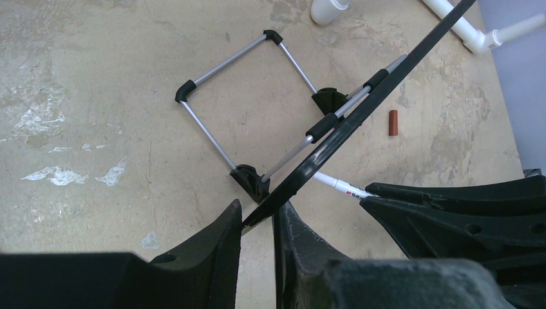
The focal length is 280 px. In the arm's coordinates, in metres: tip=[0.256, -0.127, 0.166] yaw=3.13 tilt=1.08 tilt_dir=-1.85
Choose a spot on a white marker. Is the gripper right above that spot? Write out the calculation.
White marker: at (344, 187)
Where the gripper would land: (200, 204)
Gap right in the image ≈ 0.101 m
Gap up in the image ≈ 0.014 m
Image right, in the arm's axes = (cos(yaw), sin(yaw)) = (cos(3.13), sin(3.13)) = (-1.000, 0.012)
Image up, in the arm's axes = (-sin(yaw), cos(yaw)) = (-0.012, -1.000)
Move = gap right * image right + gap up * image up = 0.101 * (-1.000, 0.012) + 0.014 * (-0.012, -1.000) = (-0.101, -0.013) m
New position = tip + move = (0.256, -0.127) + (-0.101, -0.013) = (0.155, -0.140) m
Distance to move = sqrt((-0.101)^2 + (-0.013)^2) = 0.102 m
Lined up (within 0.02 m)? 0.102 >= 0.02, so no
